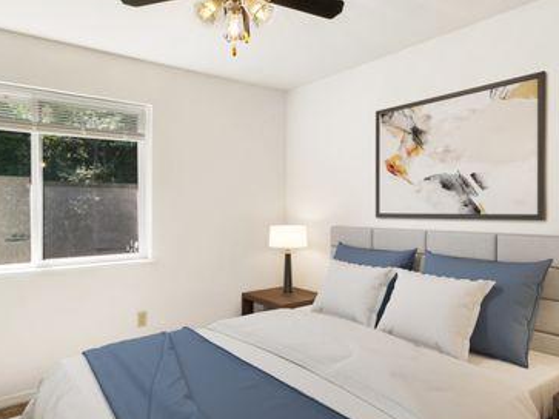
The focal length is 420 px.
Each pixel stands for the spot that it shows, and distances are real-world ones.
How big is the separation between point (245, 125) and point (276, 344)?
2322 millimetres

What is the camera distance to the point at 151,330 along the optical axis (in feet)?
11.2

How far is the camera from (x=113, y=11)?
8.29 ft

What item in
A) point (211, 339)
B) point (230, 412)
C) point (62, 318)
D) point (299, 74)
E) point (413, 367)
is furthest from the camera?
point (299, 74)

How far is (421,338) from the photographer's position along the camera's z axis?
221 cm

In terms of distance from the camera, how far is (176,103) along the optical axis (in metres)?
3.56

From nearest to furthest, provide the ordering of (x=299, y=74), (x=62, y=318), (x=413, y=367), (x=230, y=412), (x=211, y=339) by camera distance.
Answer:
1. (x=230, y=412)
2. (x=413, y=367)
3. (x=211, y=339)
4. (x=62, y=318)
5. (x=299, y=74)

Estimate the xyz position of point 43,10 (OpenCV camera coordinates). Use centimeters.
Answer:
(-137, -116, 251)

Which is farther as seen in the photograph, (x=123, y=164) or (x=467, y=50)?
(x=123, y=164)

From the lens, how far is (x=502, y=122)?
8.38 ft

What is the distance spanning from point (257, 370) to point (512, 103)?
6.88 ft

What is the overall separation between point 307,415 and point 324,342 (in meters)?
0.72

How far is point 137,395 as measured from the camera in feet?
5.60

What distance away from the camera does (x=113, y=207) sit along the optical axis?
3413mm

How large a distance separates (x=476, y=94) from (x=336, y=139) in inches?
49.8

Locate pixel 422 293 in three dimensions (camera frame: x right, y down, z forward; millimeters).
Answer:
(793, 467, 2310)

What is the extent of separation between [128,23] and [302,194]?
80.9 inches

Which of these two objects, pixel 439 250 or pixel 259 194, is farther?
pixel 259 194

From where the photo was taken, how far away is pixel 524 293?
2148 millimetres

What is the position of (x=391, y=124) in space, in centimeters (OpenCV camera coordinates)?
(85, -64, 320)

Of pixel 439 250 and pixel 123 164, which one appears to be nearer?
pixel 439 250

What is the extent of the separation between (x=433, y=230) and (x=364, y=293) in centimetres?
70

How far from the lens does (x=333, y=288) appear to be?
111 inches
